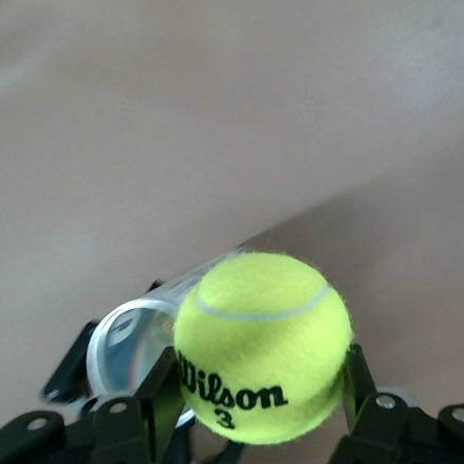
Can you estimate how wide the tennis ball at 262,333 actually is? Approximately 0.058 metres.
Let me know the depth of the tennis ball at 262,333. Approximately 0.122 metres.
